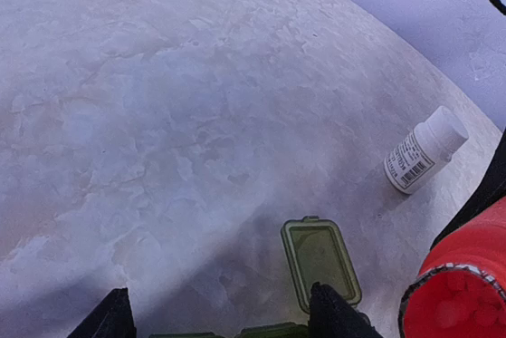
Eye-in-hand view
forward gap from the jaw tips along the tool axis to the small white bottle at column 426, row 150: 9 centimeters
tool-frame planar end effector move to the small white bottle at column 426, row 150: 13 centimeters to the right and 1 centimeter up
